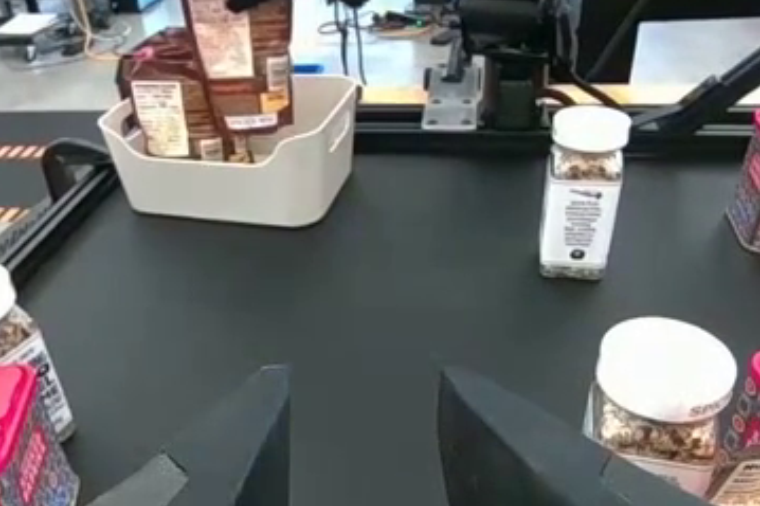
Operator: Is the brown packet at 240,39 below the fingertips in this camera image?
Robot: No
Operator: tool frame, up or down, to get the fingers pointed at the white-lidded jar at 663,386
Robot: Down
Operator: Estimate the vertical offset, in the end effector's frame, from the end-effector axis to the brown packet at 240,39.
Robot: Up: 56 millimeters
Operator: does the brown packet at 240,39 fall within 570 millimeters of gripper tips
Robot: Yes
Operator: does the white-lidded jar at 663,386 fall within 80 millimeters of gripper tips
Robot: No
